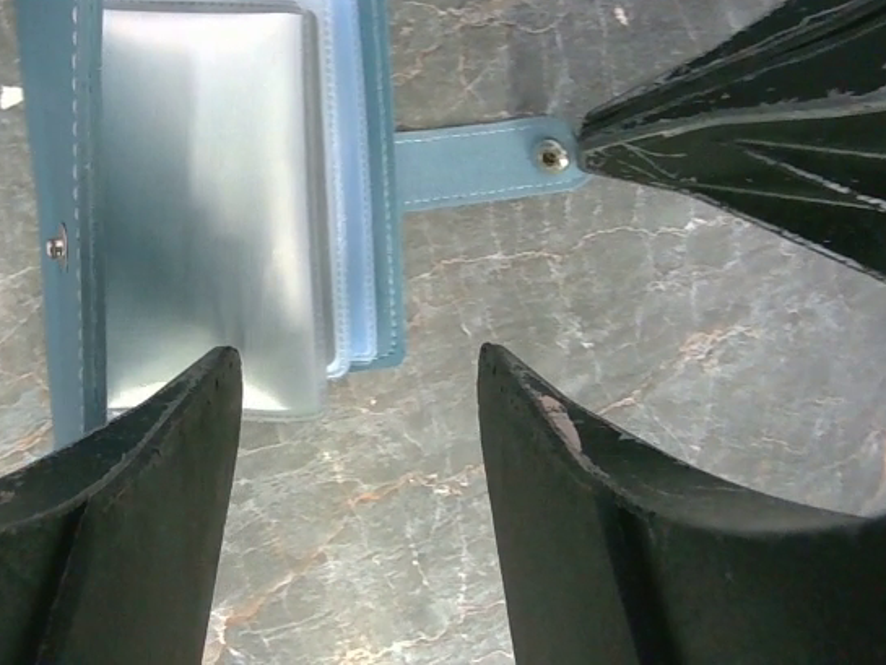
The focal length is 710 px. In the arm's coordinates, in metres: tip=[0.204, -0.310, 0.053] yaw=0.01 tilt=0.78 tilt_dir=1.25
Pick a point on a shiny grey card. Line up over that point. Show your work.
Shiny grey card: pixel (213, 176)
Where the gripper would land: (336, 346)
Error right in the picture ≈ -0.027 m
Error up in the picture ≈ 0.039 m
Picture right, in the arm's axes = (cos(yaw), sin(yaw)) = (cos(0.01), sin(0.01)) = (1.000, 0.010)
Picture up, in the arm's axes = (-sin(yaw), cos(yaw)) = (-0.010, 1.000)
Move = error right * picture right + error up * picture up = -0.027 * (1.000, 0.010) + 0.039 * (-0.010, 1.000) = (-0.027, 0.039) m
New position = tip + move = (0.204, -0.310) + (-0.027, 0.039) = (0.177, -0.271) m
Distance to move = sqrt((-0.027)^2 + 0.039^2) = 0.047 m
Lined up before moving (within 0.02 m)? 0.047 >= 0.02, so no
